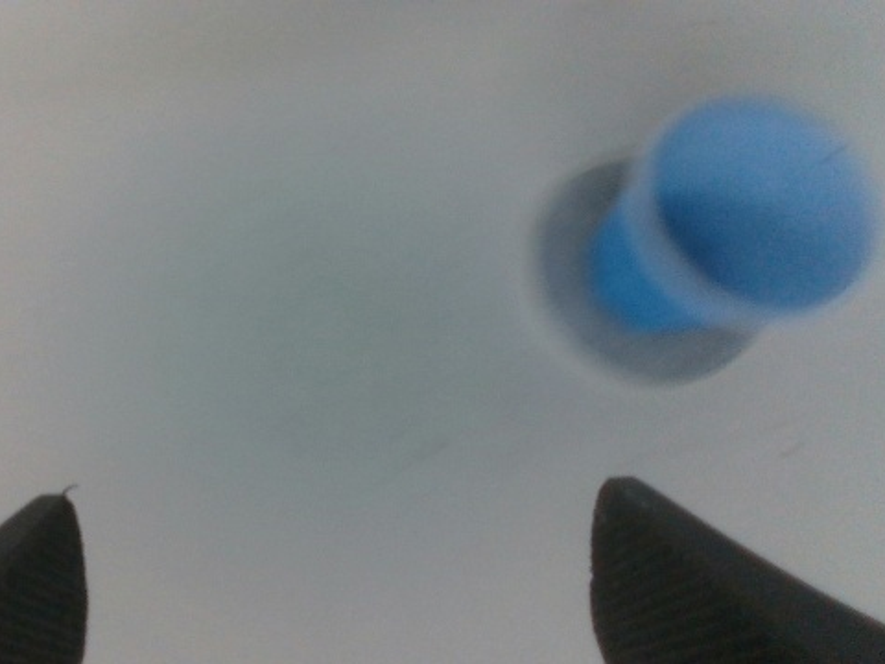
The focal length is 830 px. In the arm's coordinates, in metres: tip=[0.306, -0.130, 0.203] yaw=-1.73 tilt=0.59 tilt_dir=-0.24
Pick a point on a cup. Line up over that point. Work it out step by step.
Cup: pixel (747, 209)
Spot straight below the gripper: (314, 521)
Error right in the picture ≈ 0.148 m
Error up in the picture ≈ 0.095 m
Picture right, in the arm's axes = (cos(yaw), sin(yaw)) = (cos(-1.73), sin(-1.73)) = (-0.159, -0.987)
Picture up, in the arm's axes = (-sin(yaw), cos(yaw)) = (0.987, -0.159)
Move = error right × picture right + error up × picture up = 0.148 × (-0.159, -0.987) + 0.095 × (0.987, -0.159) = (0.070, -0.161) m
Goal = tip + move = (0.306, -0.130) + (0.070, -0.161) = (0.376, -0.291) m
Distance to move = √(0.070² + (-0.161)²) = 0.176 m
Lined up to begin with (within 0.02 m)? 0.176 ≥ 0.02, so no
